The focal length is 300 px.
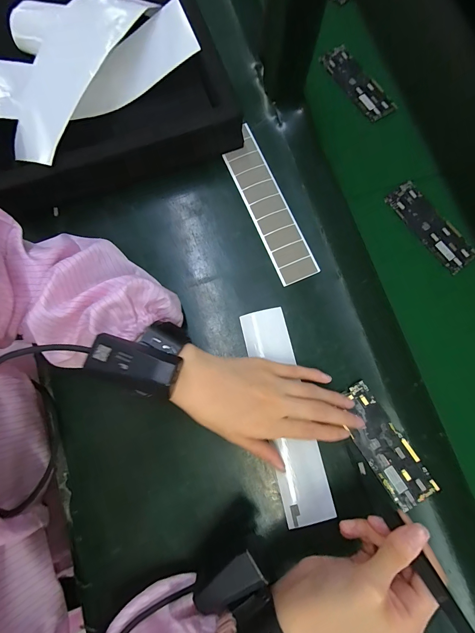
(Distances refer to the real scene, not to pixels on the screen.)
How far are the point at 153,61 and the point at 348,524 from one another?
53.2cm

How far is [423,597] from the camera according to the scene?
0.217 m

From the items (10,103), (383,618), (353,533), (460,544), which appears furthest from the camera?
(10,103)

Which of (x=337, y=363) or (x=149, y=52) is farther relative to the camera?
(x=149, y=52)

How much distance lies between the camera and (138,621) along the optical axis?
9.94 inches

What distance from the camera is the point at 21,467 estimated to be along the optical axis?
260mm

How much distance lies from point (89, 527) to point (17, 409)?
13.7 cm

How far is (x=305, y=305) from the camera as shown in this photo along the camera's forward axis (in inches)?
13.36

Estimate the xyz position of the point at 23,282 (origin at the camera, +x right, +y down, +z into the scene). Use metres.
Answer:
(-0.187, -0.029, 0.264)

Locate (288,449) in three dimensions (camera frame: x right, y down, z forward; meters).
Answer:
(0.053, 0.138, 0.311)

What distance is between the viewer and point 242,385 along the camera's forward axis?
272 millimetres

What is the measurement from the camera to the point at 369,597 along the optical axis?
0.686 feet

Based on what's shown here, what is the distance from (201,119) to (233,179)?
7.2cm

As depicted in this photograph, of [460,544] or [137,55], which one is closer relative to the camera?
[460,544]

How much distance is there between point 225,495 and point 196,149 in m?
0.381

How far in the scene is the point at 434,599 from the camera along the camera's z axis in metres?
0.216

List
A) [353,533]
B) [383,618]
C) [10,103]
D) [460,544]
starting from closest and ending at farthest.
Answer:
[383,618], [353,533], [460,544], [10,103]

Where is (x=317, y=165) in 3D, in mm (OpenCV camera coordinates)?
(101, -188, 375)

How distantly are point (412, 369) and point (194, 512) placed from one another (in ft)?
0.879

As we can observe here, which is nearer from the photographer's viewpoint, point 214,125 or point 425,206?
point 214,125

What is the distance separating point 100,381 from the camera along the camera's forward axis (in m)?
0.326

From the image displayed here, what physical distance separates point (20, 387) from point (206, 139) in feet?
1.042

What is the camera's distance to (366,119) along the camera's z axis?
1.287 ft
